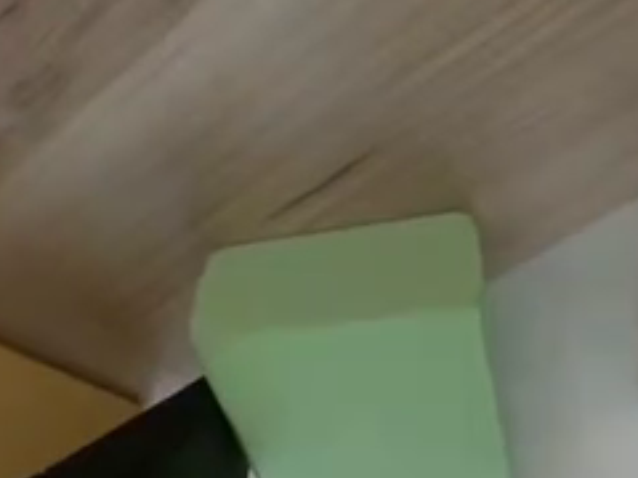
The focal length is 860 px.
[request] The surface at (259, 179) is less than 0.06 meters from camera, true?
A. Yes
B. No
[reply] B.
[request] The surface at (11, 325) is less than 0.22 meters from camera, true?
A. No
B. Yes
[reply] B.
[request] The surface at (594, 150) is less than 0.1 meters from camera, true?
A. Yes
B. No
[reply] A.
